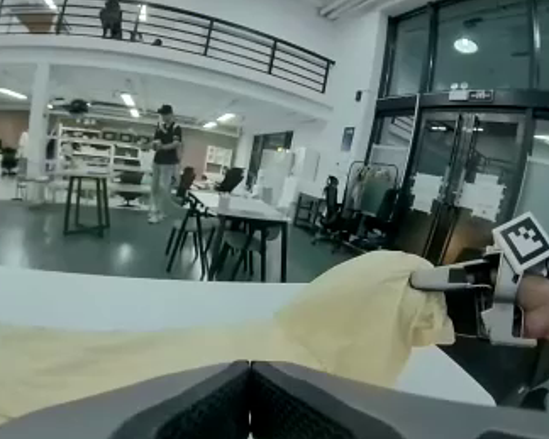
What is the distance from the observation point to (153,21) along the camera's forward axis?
12.128 feet

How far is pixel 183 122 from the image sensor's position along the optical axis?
21.433ft

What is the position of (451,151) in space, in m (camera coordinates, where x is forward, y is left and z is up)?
(3.257, -2.500, 0.970)

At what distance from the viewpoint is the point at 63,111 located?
337.4 cm

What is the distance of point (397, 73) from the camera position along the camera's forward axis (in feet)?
14.166

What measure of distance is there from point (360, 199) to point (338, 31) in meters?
3.959

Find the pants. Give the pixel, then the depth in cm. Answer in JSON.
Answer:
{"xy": [144, 356], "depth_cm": 36.3}

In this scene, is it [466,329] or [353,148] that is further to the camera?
[353,148]

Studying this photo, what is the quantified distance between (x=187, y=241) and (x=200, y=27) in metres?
3.942

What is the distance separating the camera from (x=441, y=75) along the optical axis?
3534 millimetres

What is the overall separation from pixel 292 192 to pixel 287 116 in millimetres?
1972

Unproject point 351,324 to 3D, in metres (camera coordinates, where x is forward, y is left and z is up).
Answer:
(0.356, -0.116, -0.153)

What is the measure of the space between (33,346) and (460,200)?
410.0 centimetres

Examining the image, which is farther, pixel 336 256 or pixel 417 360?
pixel 336 256

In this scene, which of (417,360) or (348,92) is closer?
(417,360)

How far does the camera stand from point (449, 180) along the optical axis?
3280 mm

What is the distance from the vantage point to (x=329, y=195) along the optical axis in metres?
4.173

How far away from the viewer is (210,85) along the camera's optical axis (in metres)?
4.266
